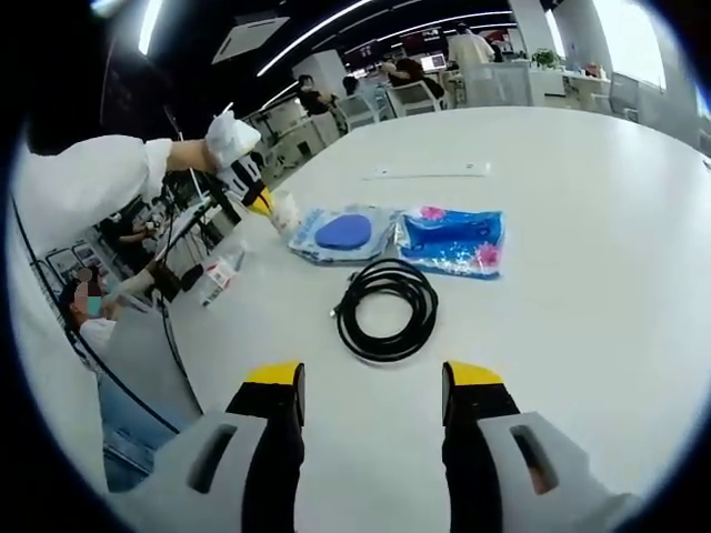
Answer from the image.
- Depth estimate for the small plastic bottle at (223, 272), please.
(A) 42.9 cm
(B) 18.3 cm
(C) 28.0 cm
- A
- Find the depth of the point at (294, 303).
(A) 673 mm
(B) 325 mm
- B
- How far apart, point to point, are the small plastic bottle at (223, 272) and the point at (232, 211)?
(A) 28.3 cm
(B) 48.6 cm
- B
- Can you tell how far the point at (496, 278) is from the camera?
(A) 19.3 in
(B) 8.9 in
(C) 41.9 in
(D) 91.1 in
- B
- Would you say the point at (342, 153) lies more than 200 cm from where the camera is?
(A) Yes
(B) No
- B
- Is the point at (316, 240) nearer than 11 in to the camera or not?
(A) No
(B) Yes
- A
